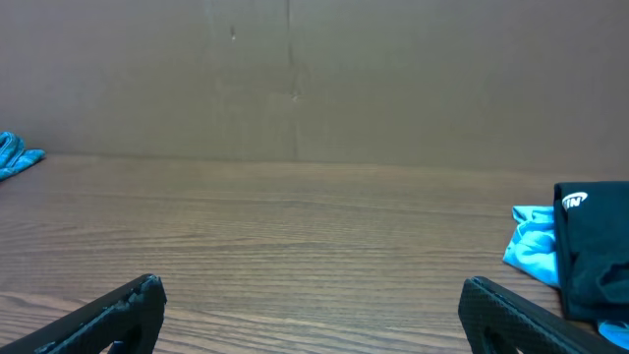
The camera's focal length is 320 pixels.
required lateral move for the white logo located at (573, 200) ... right
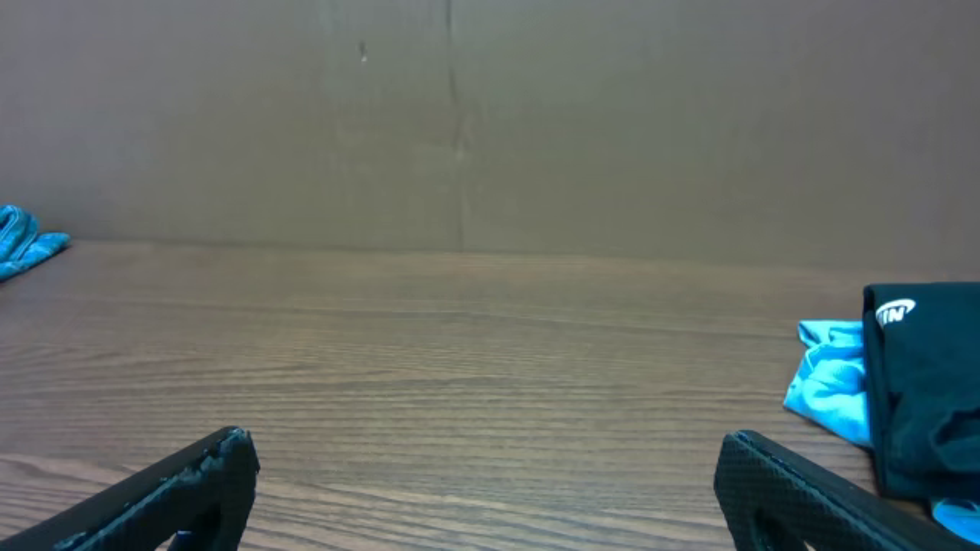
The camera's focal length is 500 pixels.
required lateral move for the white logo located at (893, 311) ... right
